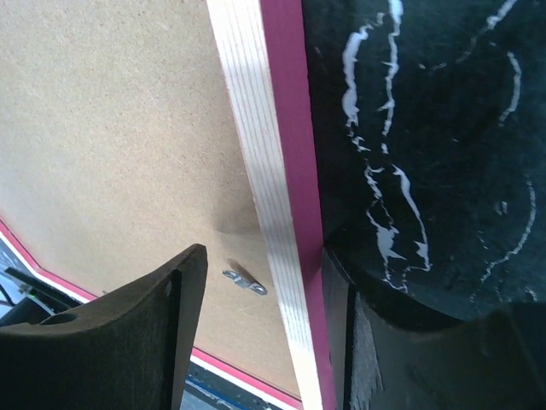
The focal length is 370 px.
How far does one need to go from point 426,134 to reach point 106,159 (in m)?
0.14

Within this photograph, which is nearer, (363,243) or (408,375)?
(408,375)

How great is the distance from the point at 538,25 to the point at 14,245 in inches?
16.58

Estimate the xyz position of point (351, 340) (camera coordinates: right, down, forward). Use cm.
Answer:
(1.8, 3.2, 8.5)

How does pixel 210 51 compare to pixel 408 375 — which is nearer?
pixel 408 375

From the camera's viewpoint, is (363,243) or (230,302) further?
(230,302)

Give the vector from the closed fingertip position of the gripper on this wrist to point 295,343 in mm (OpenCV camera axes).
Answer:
(15, 46, 24)

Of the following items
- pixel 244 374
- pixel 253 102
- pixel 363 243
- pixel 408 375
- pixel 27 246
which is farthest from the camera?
pixel 27 246

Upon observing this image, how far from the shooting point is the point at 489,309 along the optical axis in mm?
127

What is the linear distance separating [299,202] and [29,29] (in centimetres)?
12.1

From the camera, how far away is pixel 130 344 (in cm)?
7.2

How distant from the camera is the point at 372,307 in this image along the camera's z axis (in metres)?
0.08

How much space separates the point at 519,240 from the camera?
0.10 meters

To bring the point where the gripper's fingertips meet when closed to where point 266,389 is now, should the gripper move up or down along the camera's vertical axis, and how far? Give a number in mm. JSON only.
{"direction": "down", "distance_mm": 113}

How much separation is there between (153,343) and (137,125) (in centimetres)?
8.8

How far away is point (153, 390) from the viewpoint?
84 mm

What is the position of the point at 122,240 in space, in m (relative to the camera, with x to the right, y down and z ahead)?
(-0.091, 0.021, 0.224)

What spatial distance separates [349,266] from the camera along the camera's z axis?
0.11 meters

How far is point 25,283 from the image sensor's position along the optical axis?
0.55m

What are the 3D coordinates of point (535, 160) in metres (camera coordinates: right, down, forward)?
(0.065, -0.011, 0.089)

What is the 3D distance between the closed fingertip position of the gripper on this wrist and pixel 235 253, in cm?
1.9

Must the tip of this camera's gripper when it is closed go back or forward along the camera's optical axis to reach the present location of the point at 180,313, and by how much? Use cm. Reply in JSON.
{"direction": "back", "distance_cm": 4.2}

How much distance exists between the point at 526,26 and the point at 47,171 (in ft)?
0.76

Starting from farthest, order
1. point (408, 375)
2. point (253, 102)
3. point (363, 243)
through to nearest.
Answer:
1. point (363, 243)
2. point (253, 102)
3. point (408, 375)

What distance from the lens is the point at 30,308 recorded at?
1.692 ft

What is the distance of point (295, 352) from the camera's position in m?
0.18
